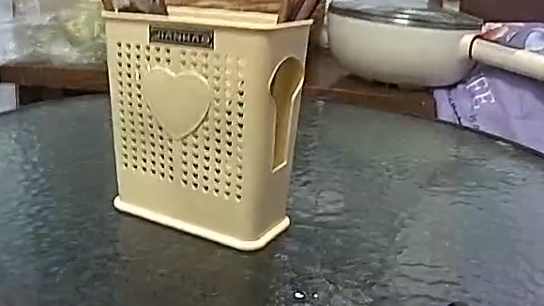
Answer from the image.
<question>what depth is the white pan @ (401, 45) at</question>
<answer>I'd estimate 0.876 meters.</answer>
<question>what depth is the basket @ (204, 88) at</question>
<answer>I'd estimate 0.383 meters.</answer>
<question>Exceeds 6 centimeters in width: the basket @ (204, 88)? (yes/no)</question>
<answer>Yes.</answer>
